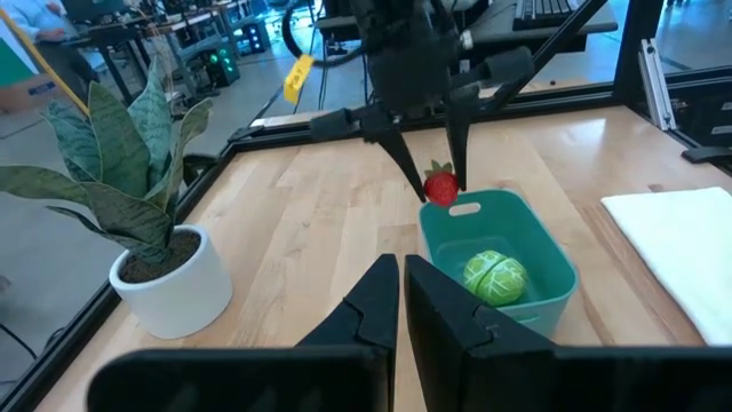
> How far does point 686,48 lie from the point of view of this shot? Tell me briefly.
About 3085 millimetres from the camera.
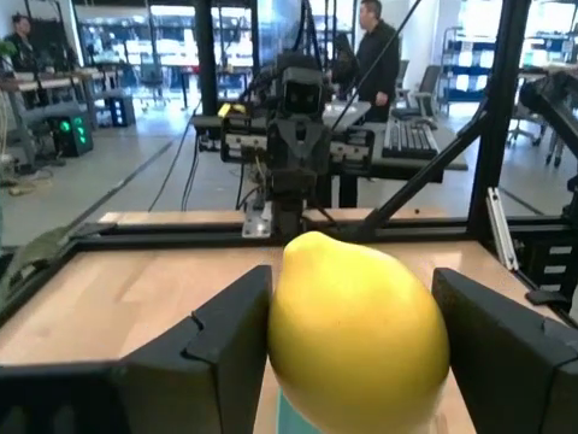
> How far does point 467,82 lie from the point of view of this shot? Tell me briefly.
About 4884 millimetres from the camera.
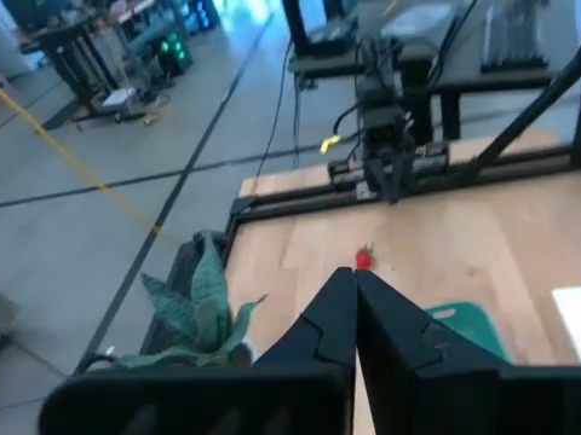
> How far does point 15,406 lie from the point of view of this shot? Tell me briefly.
About 1722 millimetres from the camera.
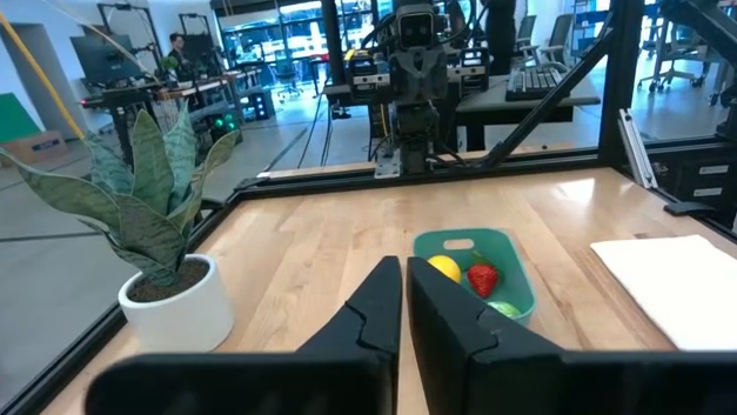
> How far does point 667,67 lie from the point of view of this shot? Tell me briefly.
About 4309 millimetres from the camera.
